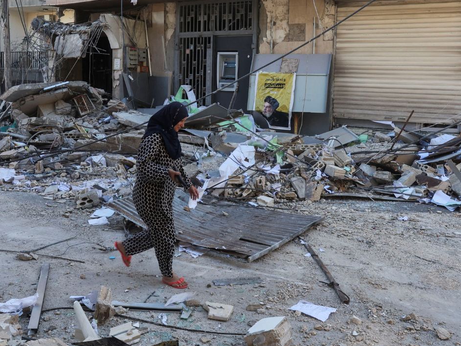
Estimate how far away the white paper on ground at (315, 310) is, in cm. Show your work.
Opposite edges: (289, 308), (336, 309)
Real size ~ 32.6 cm
Size in the image = sqrt((336 - 289)**2 + (309 - 308)**2) = 47 px
Focal length ~ 480 px
Depth = focal length * real size / size in the image = 480 * 32.6 / 47 = 332.9 cm
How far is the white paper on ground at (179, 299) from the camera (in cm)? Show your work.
Opposite edges: (166, 301), (194, 295)
Real size ~ 20.5 cm
Size in the image = sqrt((194 - 166)**2 + (301 - 295)**2) = 29 px
Depth = focal length * real size / size in the image = 480 * 20.5 / 29 = 339.3 cm
